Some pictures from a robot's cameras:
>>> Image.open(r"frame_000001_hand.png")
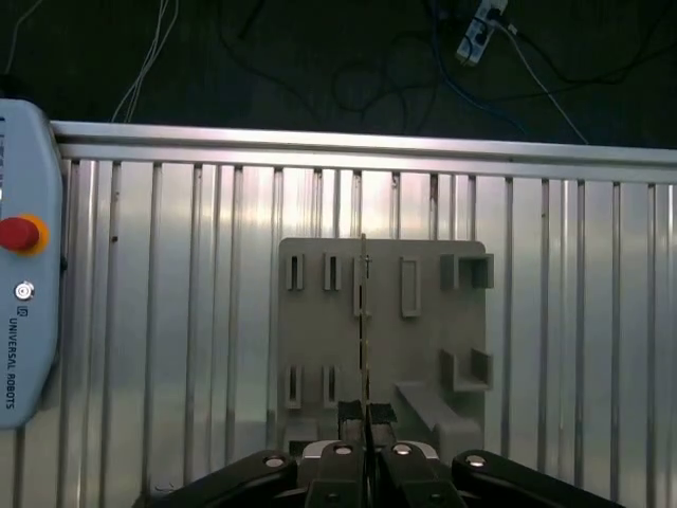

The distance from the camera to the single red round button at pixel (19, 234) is 35 centimetres.
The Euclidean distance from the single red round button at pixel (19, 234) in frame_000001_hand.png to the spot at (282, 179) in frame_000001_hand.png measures 23 centimetres.
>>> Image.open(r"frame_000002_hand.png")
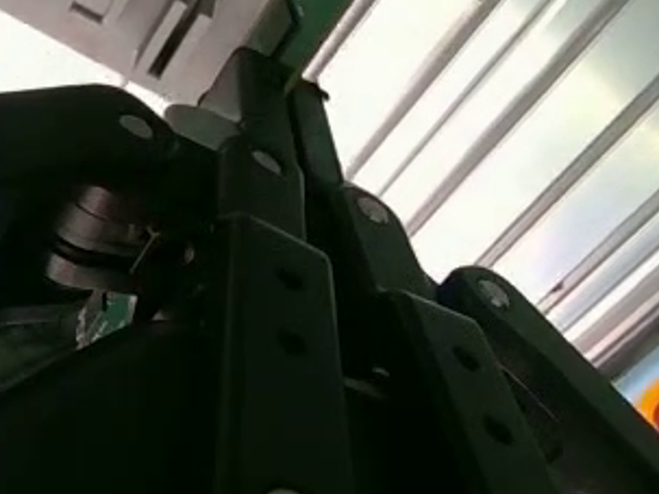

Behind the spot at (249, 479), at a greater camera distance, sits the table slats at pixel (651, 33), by 27 centimetres.
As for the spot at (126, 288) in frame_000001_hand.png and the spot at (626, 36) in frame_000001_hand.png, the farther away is the spot at (626, 36) in frame_000001_hand.png.
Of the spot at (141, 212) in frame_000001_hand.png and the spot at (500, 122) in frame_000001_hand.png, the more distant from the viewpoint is the spot at (500, 122) in frame_000001_hand.png.
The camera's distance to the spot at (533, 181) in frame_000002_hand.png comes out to 38 centimetres.
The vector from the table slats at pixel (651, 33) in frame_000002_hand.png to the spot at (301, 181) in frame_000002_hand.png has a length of 26 centimetres.
